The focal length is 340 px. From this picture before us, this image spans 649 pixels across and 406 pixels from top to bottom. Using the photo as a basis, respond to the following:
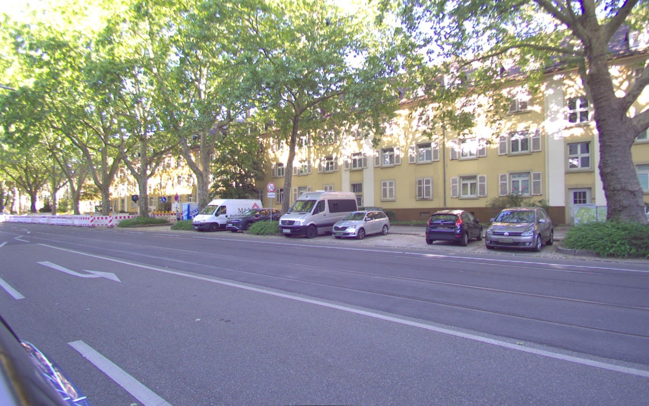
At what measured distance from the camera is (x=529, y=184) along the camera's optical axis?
23.6 m

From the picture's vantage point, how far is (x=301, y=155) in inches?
1449

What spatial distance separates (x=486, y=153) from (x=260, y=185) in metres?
25.1

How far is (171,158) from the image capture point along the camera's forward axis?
175ft

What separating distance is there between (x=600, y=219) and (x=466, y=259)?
691 centimetres

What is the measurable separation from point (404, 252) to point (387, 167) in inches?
767

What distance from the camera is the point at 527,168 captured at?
77.2 ft

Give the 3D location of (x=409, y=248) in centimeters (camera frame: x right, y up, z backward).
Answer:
(378, -190, -1424)

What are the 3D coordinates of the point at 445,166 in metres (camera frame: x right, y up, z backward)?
(10.04, 2.76, -26.99)

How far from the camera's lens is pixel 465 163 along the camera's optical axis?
2609 centimetres

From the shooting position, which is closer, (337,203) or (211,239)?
(211,239)

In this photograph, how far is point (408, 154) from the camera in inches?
1139

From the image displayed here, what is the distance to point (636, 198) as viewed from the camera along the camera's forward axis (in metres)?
11.3

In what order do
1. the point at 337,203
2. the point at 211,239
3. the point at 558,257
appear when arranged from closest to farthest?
1. the point at 558,257
2. the point at 211,239
3. the point at 337,203

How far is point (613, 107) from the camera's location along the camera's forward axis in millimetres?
11800

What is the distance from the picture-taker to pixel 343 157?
33.1 meters

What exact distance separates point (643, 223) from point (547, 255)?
301 cm

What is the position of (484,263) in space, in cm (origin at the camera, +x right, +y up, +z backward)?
(434, -158, -887)

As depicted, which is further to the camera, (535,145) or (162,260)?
(535,145)

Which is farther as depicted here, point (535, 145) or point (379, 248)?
point (535, 145)

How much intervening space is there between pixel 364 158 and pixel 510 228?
20.2 meters

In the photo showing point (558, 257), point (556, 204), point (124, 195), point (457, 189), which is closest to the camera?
point (558, 257)

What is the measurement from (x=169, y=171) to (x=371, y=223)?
44.7m
